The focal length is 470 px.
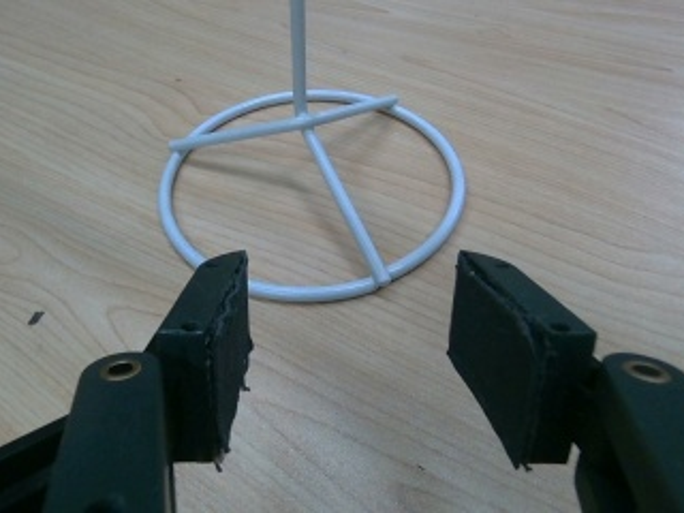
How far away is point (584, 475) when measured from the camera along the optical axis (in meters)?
0.072

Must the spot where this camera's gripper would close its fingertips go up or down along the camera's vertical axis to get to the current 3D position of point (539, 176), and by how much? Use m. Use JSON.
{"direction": "up", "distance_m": 0.043}

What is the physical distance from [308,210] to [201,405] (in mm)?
137

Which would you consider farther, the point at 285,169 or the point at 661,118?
the point at 661,118

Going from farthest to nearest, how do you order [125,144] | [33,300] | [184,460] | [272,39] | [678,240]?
[272,39] → [125,144] → [678,240] → [33,300] → [184,460]

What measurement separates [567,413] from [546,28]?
0.999 ft

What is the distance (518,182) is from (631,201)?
46mm

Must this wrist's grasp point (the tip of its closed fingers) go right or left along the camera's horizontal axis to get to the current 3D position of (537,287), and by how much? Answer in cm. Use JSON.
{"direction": "right", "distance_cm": 3.4}

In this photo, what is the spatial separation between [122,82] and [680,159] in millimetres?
296

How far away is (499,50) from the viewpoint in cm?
29.0

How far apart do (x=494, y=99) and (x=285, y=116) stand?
0.113 meters

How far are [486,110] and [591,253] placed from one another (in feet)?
0.329

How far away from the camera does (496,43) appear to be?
11.63 inches

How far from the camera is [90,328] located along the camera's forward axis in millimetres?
162

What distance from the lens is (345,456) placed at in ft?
0.449

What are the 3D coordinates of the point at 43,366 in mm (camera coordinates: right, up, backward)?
(-103, -38, -153)

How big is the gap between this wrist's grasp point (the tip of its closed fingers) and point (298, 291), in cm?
5.9

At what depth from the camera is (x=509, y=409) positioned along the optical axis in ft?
0.268

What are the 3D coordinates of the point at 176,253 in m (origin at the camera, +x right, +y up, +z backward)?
(-0.067, 0.001, -0.185)

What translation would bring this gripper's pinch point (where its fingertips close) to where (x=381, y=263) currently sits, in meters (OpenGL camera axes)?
(0.013, 0.004, -0.059)

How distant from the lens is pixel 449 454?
0.453 ft

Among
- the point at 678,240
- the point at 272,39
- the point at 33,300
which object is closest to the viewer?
the point at 33,300

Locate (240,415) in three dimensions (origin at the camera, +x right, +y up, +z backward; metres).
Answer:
(-0.032, -0.050, -0.144)

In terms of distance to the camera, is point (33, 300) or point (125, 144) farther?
point (125, 144)

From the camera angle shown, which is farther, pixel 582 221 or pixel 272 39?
pixel 272 39

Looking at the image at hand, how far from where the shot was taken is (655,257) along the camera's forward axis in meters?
0.187

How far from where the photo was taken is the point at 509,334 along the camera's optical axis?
3.17 inches
